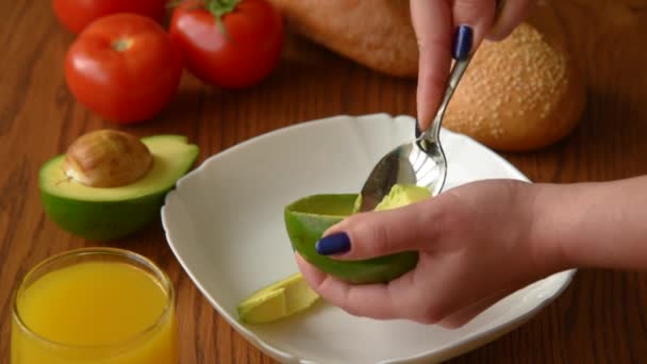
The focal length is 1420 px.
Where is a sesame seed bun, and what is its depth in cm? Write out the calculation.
Location: (517, 93)
Edges: (445, 127), (574, 67)
Apparent size = sqrt((574 - 445)^2 + (127 - 67)^2) = 142 px
True size ≈ 10.0 cm
Distance from the camera = focal length * true size / apparent size = 1420 * 10.0 / 142 = 100.0 cm
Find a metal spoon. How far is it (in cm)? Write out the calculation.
Location: (424, 147)
Edges: (372, 209), (470, 30)
Apparent size = sqrt((470 - 372)^2 + (209 - 30)^2) = 204 px
True size ≈ 12.9 cm
Distance from the camera = focal length * true size / apparent size = 1420 * 12.9 / 204 = 89.8 cm
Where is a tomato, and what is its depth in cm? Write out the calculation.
Location: (123, 67)
Edges: (65, 62), (181, 73)
Apparent size = sqrt((181 - 65)^2 + (73 - 62)^2) = 117 px
True size ≈ 8.3 cm
Distance from the camera = focal length * true size / apparent size = 1420 * 8.3 / 117 = 100.7 cm
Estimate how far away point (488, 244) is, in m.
0.762
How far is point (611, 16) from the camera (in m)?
1.169
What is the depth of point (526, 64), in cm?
99.9
